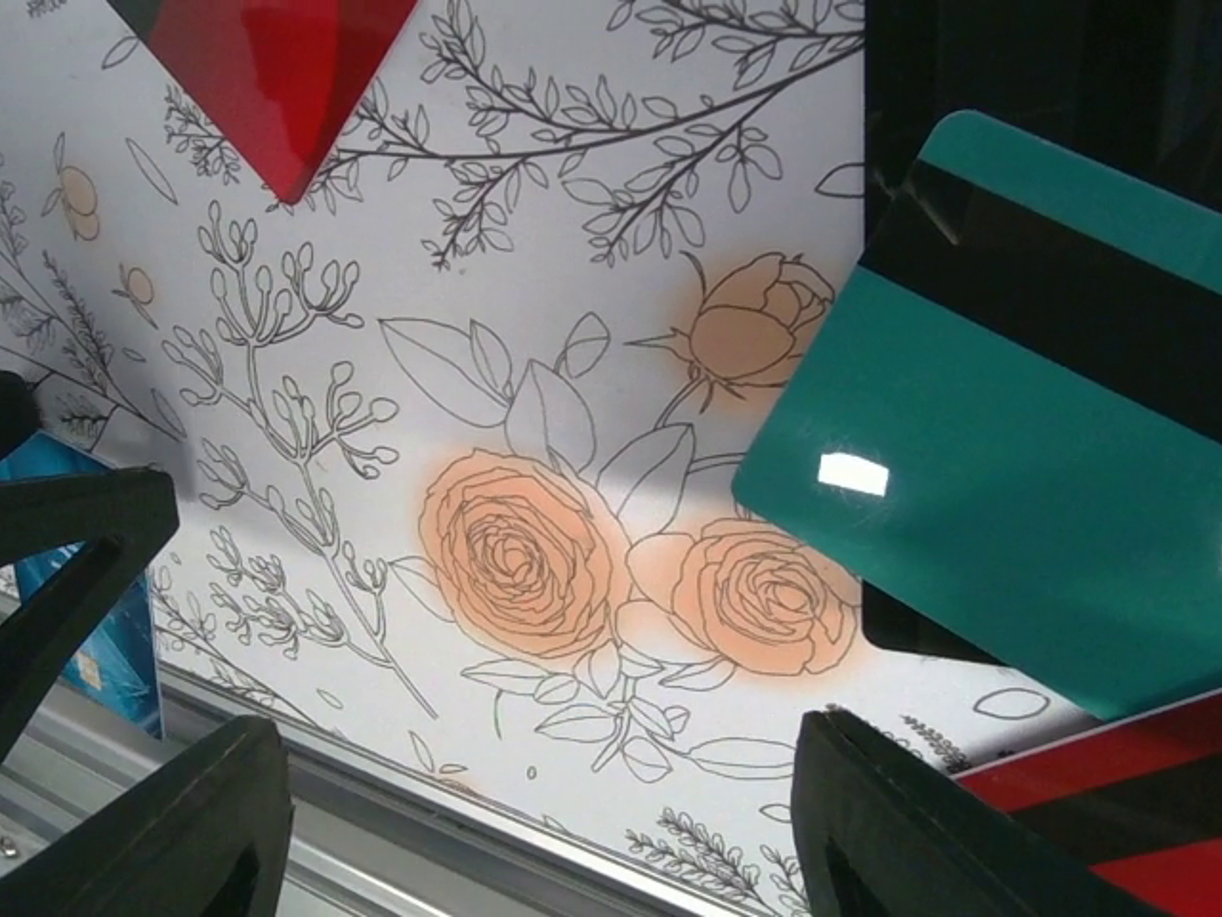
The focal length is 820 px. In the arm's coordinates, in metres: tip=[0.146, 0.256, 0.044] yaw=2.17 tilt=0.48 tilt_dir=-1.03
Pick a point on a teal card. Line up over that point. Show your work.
Teal card: at (1058, 497)
Going straight down, the gripper lands at: (668, 595)
Offset right in the picture ≈ 0.046 m
Offset up in the picture ≈ 0.027 m
Picture right, in the arm's axes = (cos(yaw), sin(yaw)) = (cos(2.17), sin(2.17)) = (-0.564, 0.826)
Picture up, in the arm's axes = (-sin(yaw), cos(yaw)) = (-0.826, -0.564)
Move = offset right × picture right + offset up × picture up = 0.046 × (-0.564, 0.826) + 0.027 × (-0.826, -0.564) = (-0.048, 0.023) m
Target = tip + move = (0.146, 0.256) + (-0.048, 0.023) = (0.098, 0.279) m
Length of the move = √((-0.048)² + 0.023²) = 0.053 m
Lined up before moving (within 0.02 m)? 0.053 ≥ 0.02, so no
